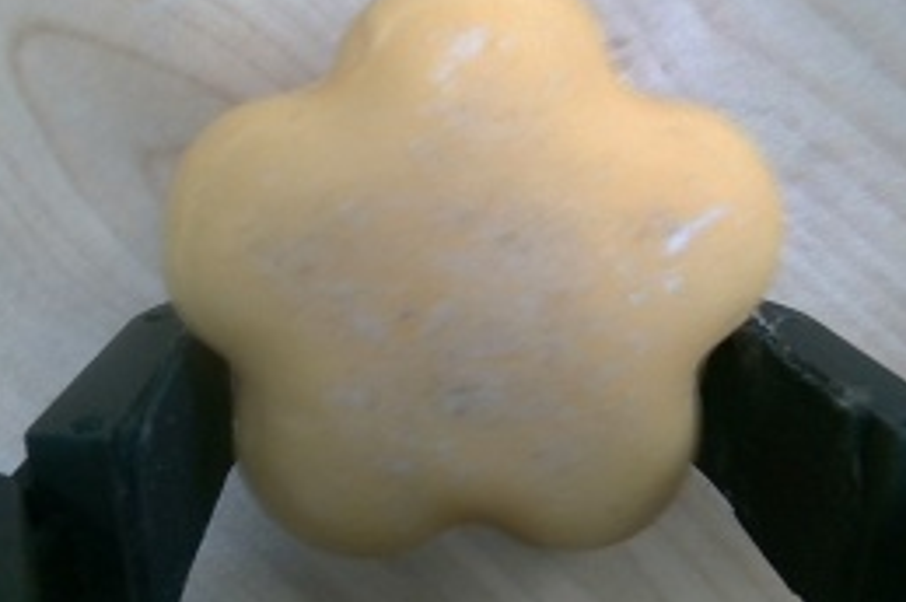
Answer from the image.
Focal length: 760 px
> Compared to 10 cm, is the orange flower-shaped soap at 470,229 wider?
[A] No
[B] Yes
A
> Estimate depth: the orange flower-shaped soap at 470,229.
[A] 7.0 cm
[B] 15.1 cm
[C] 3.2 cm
A
